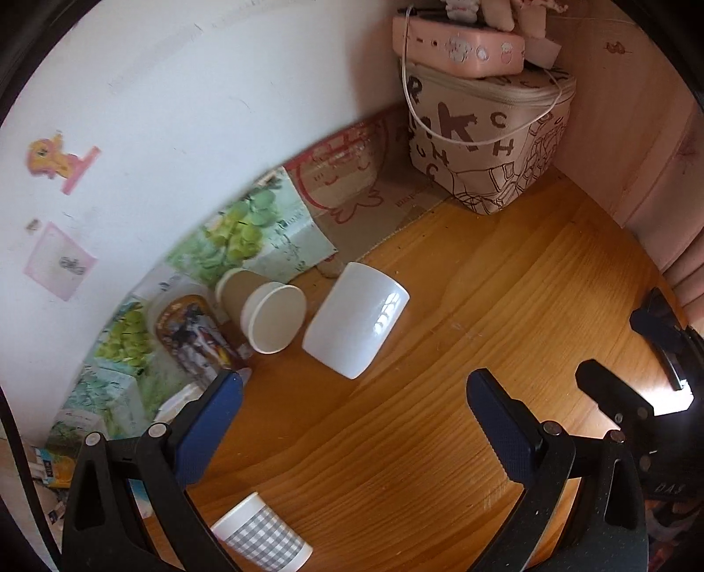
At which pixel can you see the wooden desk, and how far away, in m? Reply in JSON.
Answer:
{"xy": [462, 352], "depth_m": 0.245}

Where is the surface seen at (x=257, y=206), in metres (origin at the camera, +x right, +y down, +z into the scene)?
(-0.101, -0.093, 0.265)

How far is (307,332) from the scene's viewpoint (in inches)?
9.26

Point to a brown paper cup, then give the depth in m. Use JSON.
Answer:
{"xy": [264, 312], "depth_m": 0.235}

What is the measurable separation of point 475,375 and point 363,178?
30.1 centimetres

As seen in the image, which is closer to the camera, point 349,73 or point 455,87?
point 455,87

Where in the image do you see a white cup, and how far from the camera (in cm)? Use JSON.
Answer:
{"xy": [357, 320], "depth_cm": 22.5}

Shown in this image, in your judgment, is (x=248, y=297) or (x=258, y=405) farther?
(x=258, y=405)

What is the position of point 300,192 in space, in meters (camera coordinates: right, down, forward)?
(-0.059, -0.118, 0.292)

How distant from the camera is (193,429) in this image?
67mm

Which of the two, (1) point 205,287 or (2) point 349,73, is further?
(1) point 205,287

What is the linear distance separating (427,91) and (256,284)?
0.839 ft

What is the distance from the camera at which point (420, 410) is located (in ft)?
0.764

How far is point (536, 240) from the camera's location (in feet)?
0.882

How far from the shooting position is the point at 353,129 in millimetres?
262

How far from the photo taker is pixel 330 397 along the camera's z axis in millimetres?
255

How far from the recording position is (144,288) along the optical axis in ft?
0.785

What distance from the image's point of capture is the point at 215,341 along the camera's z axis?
9.72 inches

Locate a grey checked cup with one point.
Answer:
(264, 541)

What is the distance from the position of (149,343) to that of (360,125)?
397 millimetres

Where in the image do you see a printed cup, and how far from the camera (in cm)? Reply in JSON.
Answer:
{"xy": [193, 334], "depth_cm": 23.8}

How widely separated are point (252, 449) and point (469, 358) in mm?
247
